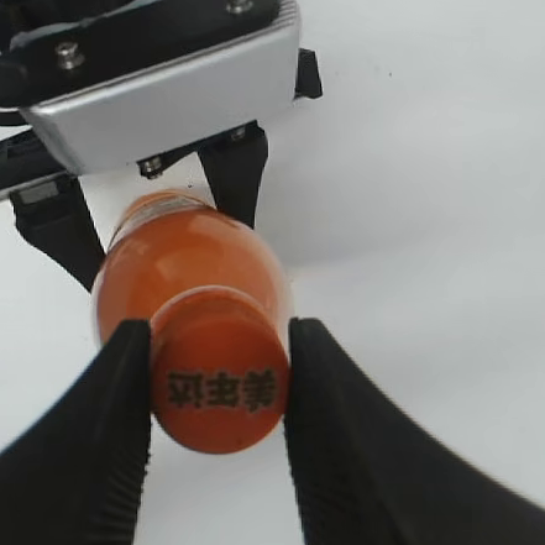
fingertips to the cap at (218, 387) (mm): 4
